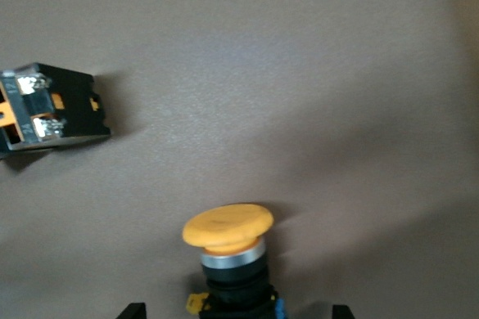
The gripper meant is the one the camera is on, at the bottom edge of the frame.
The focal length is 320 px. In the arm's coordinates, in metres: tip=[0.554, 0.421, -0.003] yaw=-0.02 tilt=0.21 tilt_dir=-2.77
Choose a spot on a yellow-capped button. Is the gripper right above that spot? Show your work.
Yellow-capped button: at (236, 282)
Spot straight below the gripper: (243, 312)
Offset right in the image ~ 0.004 m
Offset up in the image ~ 0.030 m
Image right, in the arm's axes = (cos(yaw), sin(yaw)) = (cos(-0.02), sin(-0.02)) = (1.000, -0.020)
Image up, in the arm's axes = (-sin(yaw), cos(yaw)) = (0.020, 1.000)
Move = offset right * image right + offset up * image up = 0.004 * (1.000, -0.020) + 0.030 * (0.020, 1.000) = (0.005, 0.030) m
New position = tip + move = (0.554, 0.421) + (0.005, 0.030) = (0.559, 0.451) m
Distance to move = sqrt(0.005**2 + 0.030**2) = 0.030 m
Lined up (within 0.02 m)? 0.030 >= 0.02, so no
